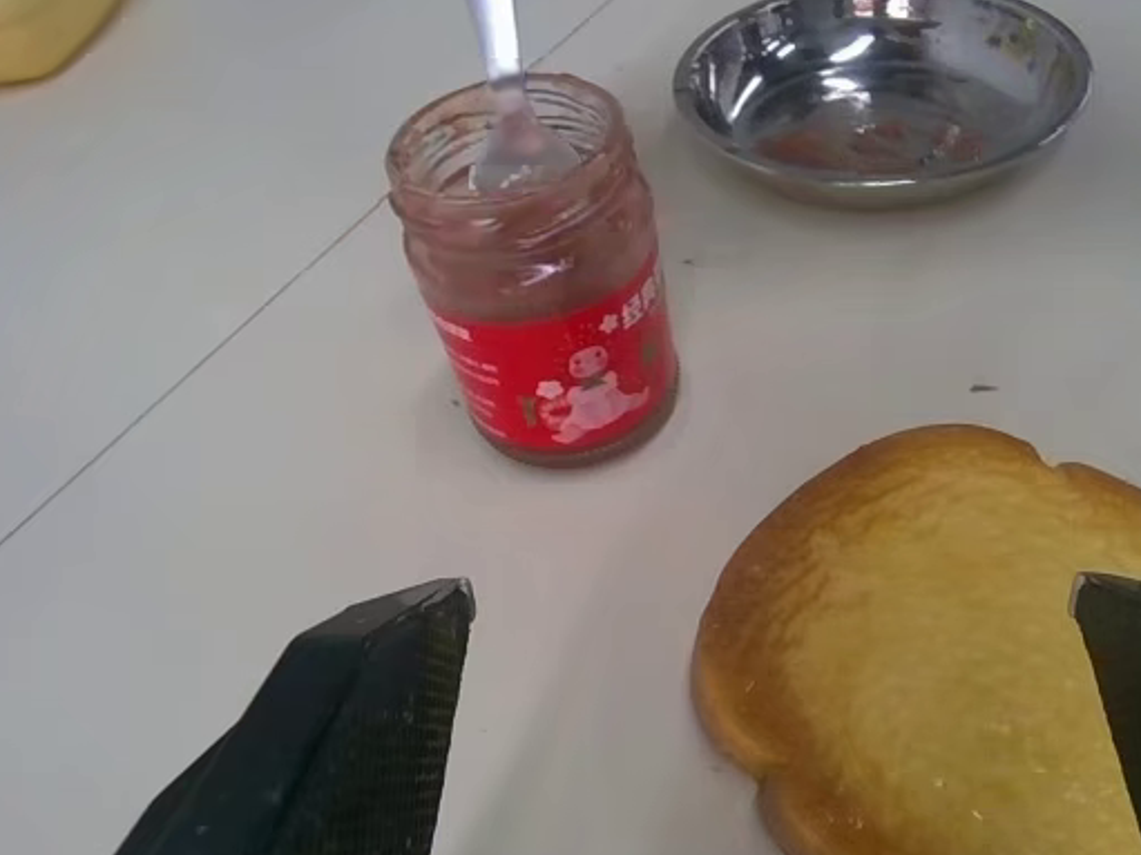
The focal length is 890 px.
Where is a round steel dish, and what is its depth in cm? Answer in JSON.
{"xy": [880, 88], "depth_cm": 33.0}
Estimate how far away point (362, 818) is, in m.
0.071
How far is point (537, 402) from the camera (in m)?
0.215
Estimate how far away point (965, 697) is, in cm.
16.4
